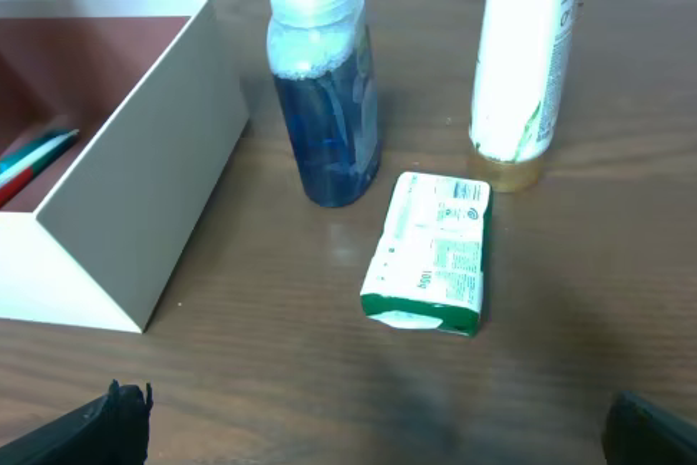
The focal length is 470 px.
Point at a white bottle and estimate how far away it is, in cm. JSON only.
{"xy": [525, 43], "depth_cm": 21.8}
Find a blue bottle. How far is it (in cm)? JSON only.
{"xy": [321, 63], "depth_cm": 22.0}
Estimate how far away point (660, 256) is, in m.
0.250
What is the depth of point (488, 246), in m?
0.262
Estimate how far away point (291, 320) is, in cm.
24.4
